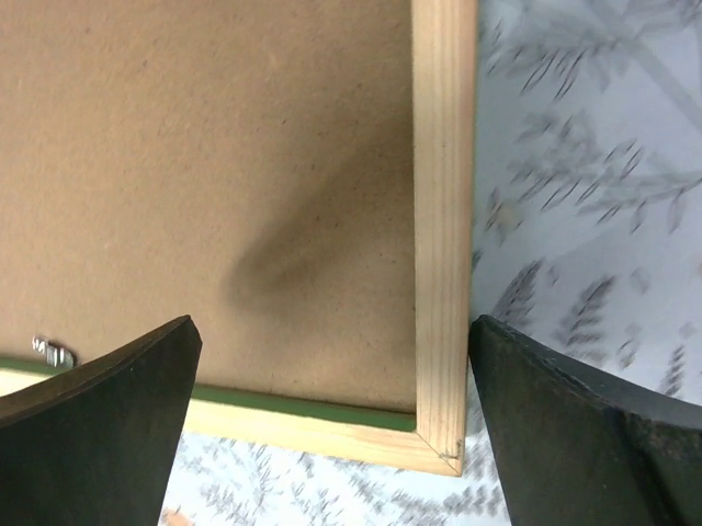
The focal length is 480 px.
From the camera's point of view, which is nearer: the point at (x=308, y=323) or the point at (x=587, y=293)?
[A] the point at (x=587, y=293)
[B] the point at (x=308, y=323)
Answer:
A
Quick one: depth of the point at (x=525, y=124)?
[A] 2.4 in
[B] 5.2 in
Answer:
B
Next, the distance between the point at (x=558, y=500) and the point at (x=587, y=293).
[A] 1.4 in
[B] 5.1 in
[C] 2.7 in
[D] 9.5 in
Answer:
C
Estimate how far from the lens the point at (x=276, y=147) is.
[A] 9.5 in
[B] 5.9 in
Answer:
B
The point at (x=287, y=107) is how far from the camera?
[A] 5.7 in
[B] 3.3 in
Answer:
A
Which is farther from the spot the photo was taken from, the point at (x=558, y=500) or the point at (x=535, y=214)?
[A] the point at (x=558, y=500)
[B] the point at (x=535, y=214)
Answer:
B
